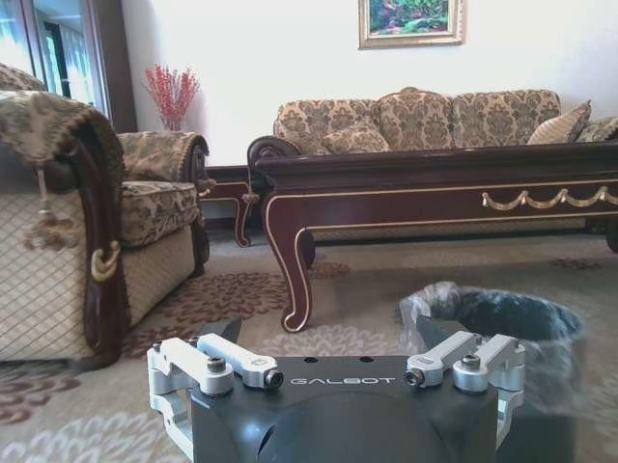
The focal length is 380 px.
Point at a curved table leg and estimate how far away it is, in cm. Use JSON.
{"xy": [284, 227], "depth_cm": 107.8}
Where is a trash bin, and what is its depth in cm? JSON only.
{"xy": [445, 308], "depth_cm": 62.8}
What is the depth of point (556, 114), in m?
2.671
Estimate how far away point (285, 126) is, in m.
2.695
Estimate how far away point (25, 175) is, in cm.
75.0
